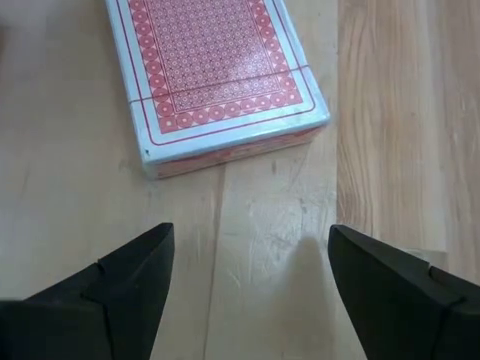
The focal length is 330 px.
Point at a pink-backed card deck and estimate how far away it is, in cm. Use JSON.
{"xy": [227, 103], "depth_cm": 11.2}
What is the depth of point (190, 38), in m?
0.119
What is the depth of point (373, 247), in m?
0.085
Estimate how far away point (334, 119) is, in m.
0.135
